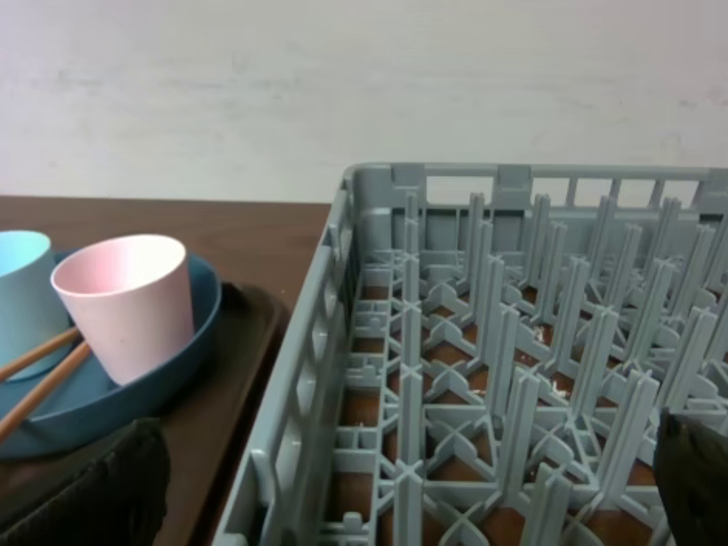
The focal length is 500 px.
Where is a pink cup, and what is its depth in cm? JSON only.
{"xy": [129, 339], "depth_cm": 30.0}
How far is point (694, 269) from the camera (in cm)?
38.4
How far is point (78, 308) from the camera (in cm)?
28.5
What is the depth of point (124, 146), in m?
0.592
